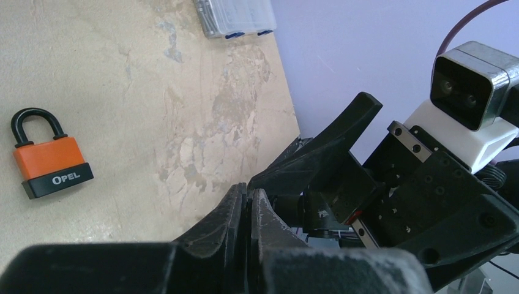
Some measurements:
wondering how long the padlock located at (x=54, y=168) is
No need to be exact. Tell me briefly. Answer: The physical length of the padlock located at (x=54, y=168) comes to roughly 7 centimetres.
